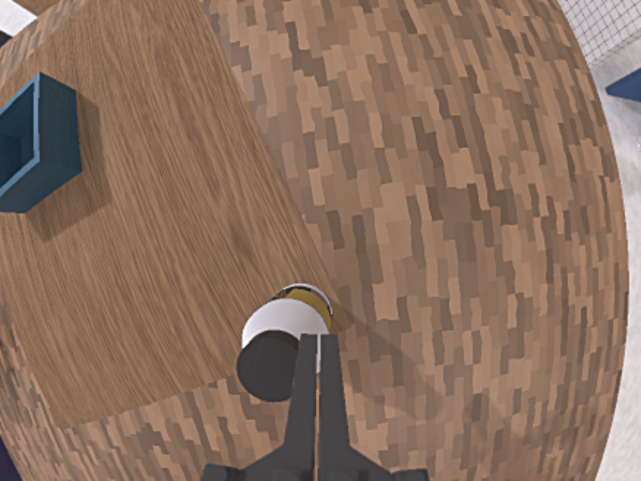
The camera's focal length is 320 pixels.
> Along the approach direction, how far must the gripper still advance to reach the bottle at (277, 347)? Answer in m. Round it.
0.02 m
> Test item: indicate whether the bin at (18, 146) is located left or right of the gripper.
left
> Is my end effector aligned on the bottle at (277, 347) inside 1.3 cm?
no
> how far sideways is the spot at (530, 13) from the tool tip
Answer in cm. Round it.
right 22 cm
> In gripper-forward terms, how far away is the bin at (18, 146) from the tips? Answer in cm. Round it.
21 cm
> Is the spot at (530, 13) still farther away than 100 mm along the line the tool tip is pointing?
yes
